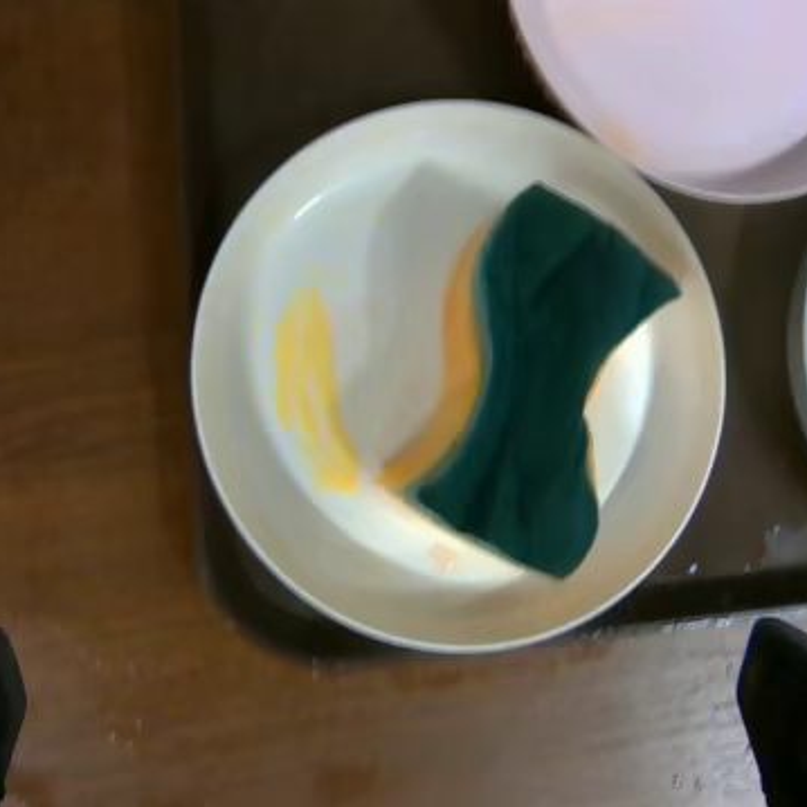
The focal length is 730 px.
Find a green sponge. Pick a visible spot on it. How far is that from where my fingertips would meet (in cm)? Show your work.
Where the fingertips would meet: at (377, 665), depth ≈ 9.5 cm
Green sponge: at (572, 288), depth ≈ 23.9 cm
Ahead = object depth - fingertip depth = 23.9 - 9.5 = 14.4 cm
Right of the fingertips ≈ 6.2 cm
Down from the fingertips ≈ -7.2 cm
Distance = sqrt(ahead^2 + right^2 + down^2) = sqrt(14.4^2 + 6.2^2 + (-7.2)^2) = 17.3 cm
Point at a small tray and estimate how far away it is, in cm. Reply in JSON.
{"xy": [302, 64], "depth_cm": 26.6}
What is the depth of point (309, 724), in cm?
25.5
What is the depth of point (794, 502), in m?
0.29
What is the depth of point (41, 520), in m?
0.25
